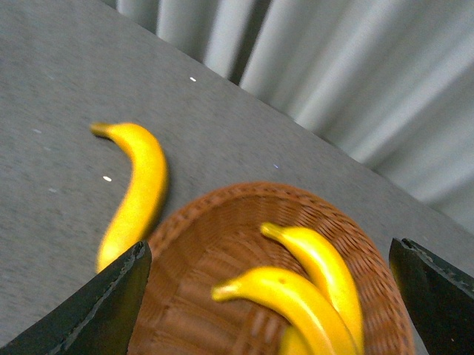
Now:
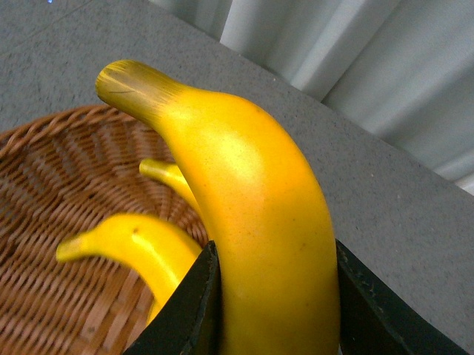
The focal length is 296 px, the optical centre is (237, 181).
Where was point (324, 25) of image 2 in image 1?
[383, 112]
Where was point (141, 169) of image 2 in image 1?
[263, 231]
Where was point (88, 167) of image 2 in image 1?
[222, 227]
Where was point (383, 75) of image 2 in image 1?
[431, 151]
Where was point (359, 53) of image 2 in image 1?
[411, 133]
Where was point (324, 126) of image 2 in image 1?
[382, 191]
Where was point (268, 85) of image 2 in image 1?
[334, 156]
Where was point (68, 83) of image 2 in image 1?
[191, 155]
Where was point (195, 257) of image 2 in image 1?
[325, 303]
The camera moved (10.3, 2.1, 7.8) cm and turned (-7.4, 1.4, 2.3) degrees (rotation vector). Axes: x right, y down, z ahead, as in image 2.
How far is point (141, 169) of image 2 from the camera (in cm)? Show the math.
In image 1: (263, 231)
Lens distortion: small
Without the rotation = (263, 231) rotated by (7.4, -1.4, -2.3) degrees = (257, 191)
Parallax in x = 257 - 141 = 116 px
Pixels from centre = 257 - 237 = 20 px
Depth = (focal length × move right - pixels from centre × move ahead) / parallax = (296 × 10.3 - 20 × 7.8) / 116 = (3048.8 - 156) / 116 = 2892.8 / 116 = 24.9 cm
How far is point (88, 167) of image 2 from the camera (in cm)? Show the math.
In image 1: (222, 227)
Lens distortion: small
Without the rotation = (222, 227) rotated by (7.4, -1.4, -2.3) degrees = (216, 189)
Parallax in x = 216 - 88 = 128 px
Pixels from centre = 216 - 237 = -21 px
Depth = (focal length × move right - pixels from centre × move ahead) / parallax = (296 × 10.3 - (-21) × 7.8) / 128 = (3048.8 - (-163.8)) / 128 = 3212.6 / 128 = 25.1 cm
